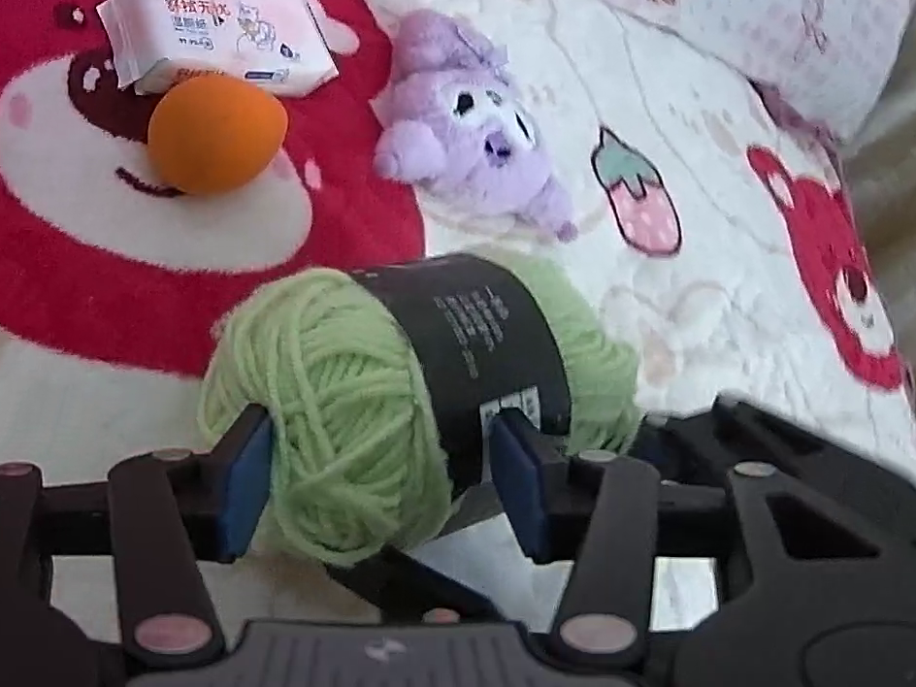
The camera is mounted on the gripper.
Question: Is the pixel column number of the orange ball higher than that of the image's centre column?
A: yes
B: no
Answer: B

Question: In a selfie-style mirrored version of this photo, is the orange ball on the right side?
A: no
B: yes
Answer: B

